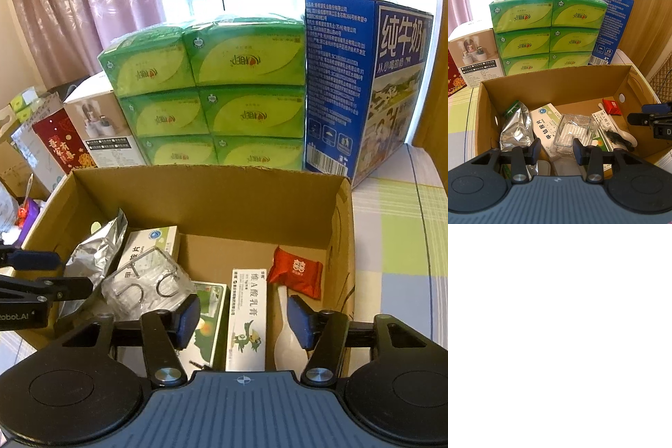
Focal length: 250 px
The milk carton at pixel (357,86) is at a depth of 22.7 centimetres.
From the look of it, the counter at pixel (406,241) is 29.3 centimetres from the camera.
Along the optical axis, the stacked tissue packs at pixel (209,93) are offset behind the point at (345,274) by 13.2 centimetres.
From where the picture was taken, the ointment box at pixel (247,316) is about 25.5 centimetres away.
Between the point at (202,38) and the foil bag at pixel (95,254), the one closer to the camera is the point at (202,38).
